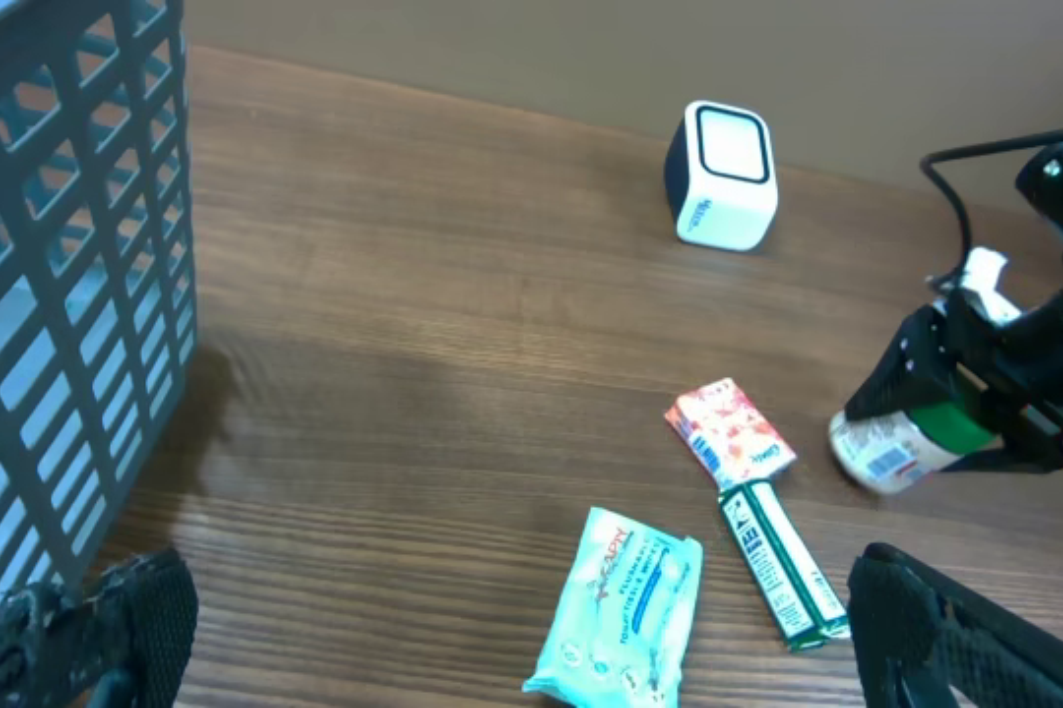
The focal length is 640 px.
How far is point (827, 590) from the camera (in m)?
0.360
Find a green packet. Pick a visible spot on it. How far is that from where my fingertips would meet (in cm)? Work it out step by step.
Where the fingertips would meet: pixel (520, 581), depth ≈ 9.5 cm
Green packet: pixel (802, 598), depth ≈ 35.8 cm
Ahead = object depth − fingertip depth = 35.8 − 9.5 = 26.3 cm
Right of the fingertips ≈ 15.6 cm
Down from the fingertips ≈ 10.3 cm
Straight-line distance = √(ahead² + right² + down²) = √(26.3² + 15.6² + 10.3²) = 32.3 cm
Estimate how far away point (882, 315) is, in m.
0.604
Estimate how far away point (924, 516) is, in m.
0.454
